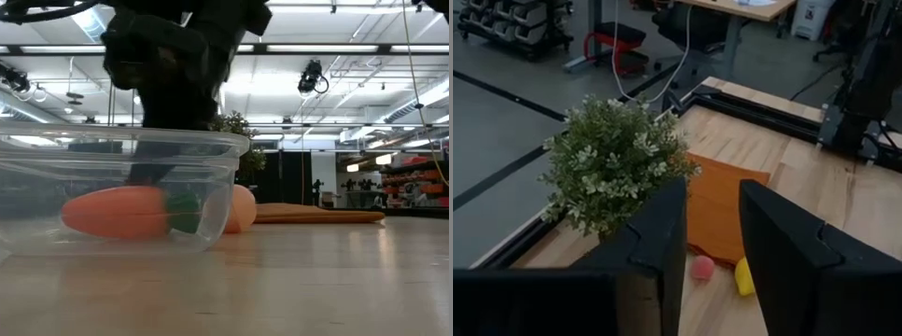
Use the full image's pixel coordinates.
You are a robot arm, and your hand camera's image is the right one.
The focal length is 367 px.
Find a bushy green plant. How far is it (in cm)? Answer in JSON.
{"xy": [613, 160], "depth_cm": 40.3}
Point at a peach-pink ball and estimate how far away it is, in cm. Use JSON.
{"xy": [702, 267], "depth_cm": 48.9}
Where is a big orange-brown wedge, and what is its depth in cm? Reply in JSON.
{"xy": [719, 206], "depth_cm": 60.6}
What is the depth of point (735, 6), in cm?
231.4
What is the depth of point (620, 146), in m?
0.413
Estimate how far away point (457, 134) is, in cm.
218.2
